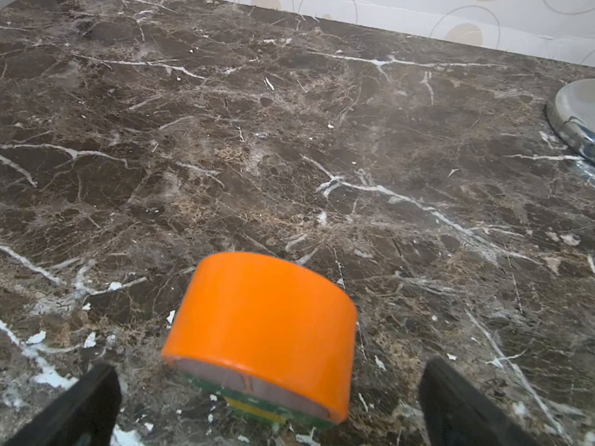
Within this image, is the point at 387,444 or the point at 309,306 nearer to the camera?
the point at 309,306

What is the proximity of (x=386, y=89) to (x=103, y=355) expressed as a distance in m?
0.402

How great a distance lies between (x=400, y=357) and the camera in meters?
0.240

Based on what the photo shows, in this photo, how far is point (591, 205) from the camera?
332 mm

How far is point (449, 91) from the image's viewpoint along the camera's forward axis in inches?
16.33

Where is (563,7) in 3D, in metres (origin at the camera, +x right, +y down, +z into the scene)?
(0.377, -0.288, 0.460)

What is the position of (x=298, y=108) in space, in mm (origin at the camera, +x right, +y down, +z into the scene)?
(1, -131, 375)

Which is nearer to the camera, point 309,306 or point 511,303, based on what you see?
point 309,306

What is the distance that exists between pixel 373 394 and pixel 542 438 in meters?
0.106

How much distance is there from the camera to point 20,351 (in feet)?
0.698

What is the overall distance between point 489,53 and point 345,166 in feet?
1.069

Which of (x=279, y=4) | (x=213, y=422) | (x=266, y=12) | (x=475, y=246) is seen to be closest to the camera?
(x=213, y=422)

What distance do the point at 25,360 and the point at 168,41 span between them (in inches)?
15.90

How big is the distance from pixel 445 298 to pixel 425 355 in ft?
0.157

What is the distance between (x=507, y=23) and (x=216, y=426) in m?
0.619

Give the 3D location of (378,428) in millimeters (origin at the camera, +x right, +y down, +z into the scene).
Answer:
(50, 122, 216)

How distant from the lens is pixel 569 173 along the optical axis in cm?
35.4

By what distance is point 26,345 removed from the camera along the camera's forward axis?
0.705 feet

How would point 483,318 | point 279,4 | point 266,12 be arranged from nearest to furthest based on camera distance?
point 483,318 → point 266,12 → point 279,4

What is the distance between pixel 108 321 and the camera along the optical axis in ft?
0.752

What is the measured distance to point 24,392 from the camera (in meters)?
0.201

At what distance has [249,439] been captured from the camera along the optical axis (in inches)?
8.05

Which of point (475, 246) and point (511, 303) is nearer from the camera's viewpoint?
point (511, 303)
